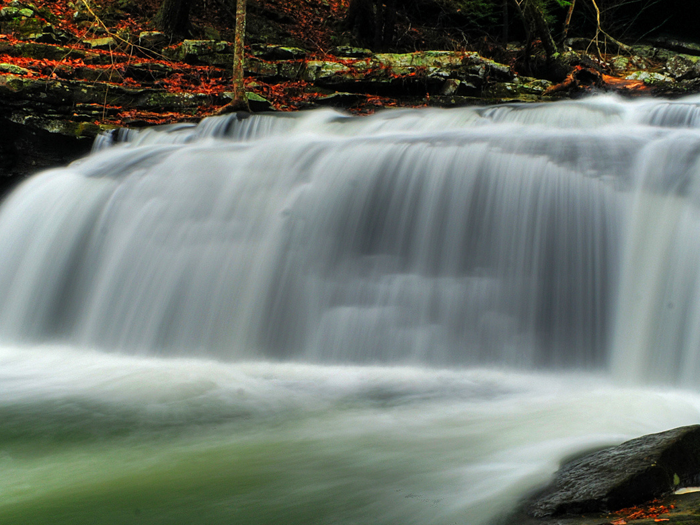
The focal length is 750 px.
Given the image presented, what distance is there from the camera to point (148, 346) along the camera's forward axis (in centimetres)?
782

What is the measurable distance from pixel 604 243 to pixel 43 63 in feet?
25.3

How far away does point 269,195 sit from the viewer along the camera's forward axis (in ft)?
28.0

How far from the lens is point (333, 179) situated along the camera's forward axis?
8.42m

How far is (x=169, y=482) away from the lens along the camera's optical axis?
393 cm

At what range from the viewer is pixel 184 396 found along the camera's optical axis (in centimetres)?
600

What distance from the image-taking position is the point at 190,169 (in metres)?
9.00

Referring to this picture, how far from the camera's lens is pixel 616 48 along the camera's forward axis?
1766 centimetres

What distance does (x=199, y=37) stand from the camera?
13912mm

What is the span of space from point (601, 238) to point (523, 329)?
1.16m

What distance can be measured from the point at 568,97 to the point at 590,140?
543cm

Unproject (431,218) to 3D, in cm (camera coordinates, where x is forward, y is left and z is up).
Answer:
(790, -82, 45)

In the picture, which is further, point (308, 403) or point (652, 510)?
point (308, 403)

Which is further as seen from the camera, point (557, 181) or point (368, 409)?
point (557, 181)

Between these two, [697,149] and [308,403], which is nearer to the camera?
[308,403]

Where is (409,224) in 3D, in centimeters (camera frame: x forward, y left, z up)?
(791, -60, 38)

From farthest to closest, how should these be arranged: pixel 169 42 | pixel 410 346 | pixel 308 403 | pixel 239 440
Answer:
pixel 169 42 → pixel 410 346 → pixel 308 403 → pixel 239 440

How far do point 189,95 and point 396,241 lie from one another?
5.01 metres

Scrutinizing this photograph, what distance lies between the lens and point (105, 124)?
10169 millimetres

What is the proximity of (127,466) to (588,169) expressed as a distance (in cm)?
554

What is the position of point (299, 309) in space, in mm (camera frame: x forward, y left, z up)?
(7636, 526, -486)

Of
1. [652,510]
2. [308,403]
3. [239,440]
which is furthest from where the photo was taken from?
[308,403]

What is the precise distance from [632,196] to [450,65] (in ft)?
18.7
